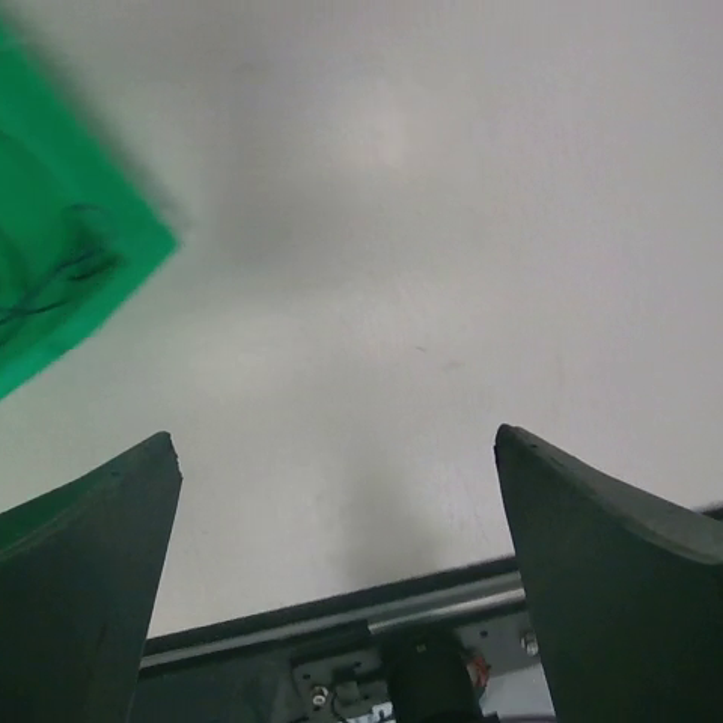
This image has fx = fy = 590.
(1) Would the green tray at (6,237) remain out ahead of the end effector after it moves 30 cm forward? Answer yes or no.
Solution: No.
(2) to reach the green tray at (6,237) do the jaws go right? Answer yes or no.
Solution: No.
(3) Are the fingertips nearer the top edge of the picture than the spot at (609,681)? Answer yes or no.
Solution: Yes.
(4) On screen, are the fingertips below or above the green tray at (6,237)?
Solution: Below.
